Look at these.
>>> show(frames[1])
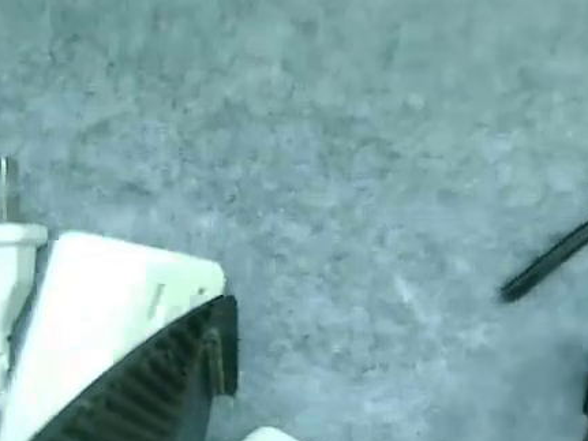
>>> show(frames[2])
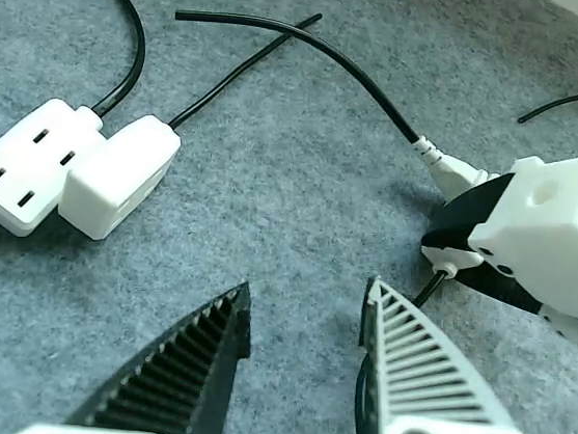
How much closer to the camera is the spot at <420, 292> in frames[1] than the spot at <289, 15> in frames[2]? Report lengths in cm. 15.2 centimeters
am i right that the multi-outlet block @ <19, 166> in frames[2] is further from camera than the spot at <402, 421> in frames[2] yes
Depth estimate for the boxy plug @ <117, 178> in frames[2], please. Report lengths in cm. 16.4 centimeters
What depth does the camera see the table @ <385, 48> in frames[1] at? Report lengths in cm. 12.9 centimeters
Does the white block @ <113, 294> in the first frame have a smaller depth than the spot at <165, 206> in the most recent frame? yes
